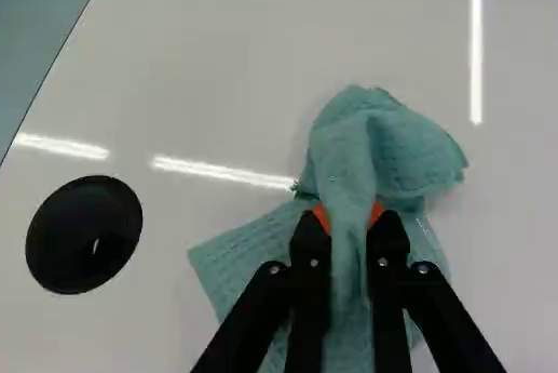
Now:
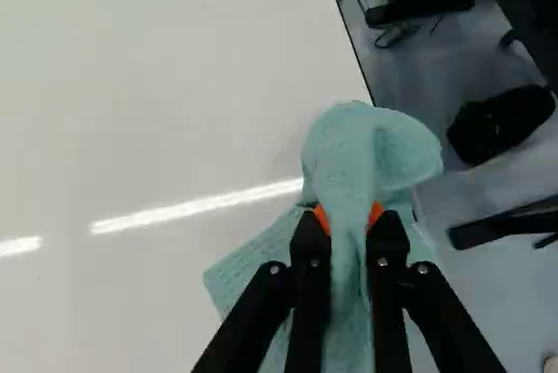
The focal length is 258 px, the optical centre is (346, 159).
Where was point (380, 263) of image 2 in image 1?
on the gripper
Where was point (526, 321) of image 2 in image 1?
out of view
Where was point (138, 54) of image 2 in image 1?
[417, 103]
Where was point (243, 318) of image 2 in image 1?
on the gripper
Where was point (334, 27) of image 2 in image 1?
out of view
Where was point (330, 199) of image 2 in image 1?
moved
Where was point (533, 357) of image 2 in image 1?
out of view
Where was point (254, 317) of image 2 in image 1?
on the gripper
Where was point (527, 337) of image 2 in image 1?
out of view
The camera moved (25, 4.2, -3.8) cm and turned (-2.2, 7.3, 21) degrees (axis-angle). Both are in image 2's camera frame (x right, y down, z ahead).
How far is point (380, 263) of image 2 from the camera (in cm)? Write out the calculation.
Match in image 1: it moves with the camera, so can't triangulate
Estimated depth ≈ 12.6 cm
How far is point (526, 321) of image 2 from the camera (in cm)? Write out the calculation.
Match in image 1: out of view, so can't triangulate
Estimated depth ≈ 93.1 cm
